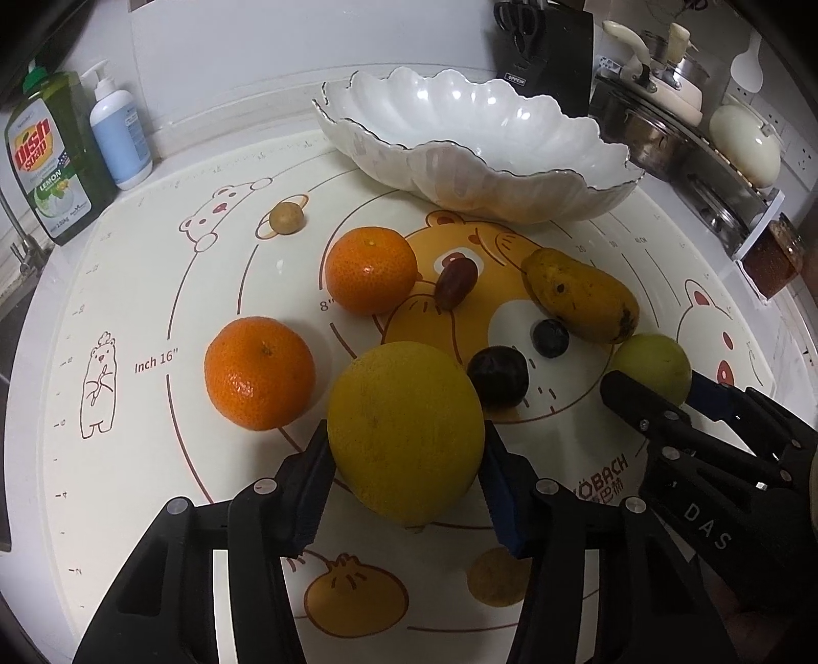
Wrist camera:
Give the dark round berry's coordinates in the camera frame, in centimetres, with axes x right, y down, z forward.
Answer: 7.7, -0.4, 15.4
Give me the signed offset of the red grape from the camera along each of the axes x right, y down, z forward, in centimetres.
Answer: 2.7, -3.4, 16.2
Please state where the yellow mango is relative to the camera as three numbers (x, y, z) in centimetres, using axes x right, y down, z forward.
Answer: 9.0, -2.7, 14.2
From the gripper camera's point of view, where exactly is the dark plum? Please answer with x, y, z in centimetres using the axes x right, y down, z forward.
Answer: 4.1, 1.3, 13.1
